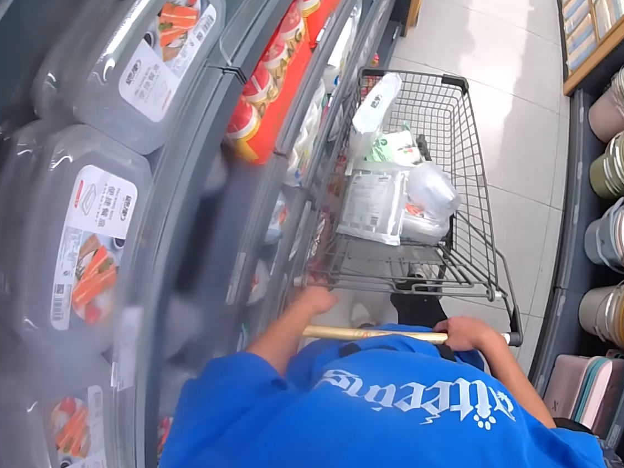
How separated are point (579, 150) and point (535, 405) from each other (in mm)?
1703

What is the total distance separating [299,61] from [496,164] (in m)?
1.424

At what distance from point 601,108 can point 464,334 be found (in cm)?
175.7

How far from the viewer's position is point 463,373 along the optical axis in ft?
1.260

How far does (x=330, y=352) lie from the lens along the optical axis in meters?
0.654

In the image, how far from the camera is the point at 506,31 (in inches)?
70.39

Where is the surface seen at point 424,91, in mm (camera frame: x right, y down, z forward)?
(384, -510, 1091)

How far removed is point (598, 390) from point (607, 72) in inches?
65.44

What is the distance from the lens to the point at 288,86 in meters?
0.631

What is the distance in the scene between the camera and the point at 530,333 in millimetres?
1483

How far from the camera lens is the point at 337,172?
4.273ft

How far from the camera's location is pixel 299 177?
93.4 cm

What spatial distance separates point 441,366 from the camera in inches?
16.86

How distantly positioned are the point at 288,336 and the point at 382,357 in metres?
0.190

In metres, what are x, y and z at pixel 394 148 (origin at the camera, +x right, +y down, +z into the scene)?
(0.294, -0.315, 1.194)

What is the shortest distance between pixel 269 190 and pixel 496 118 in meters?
1.585

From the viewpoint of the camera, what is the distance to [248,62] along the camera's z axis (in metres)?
0.392

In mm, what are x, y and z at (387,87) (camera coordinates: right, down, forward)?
(224, -468, 996)
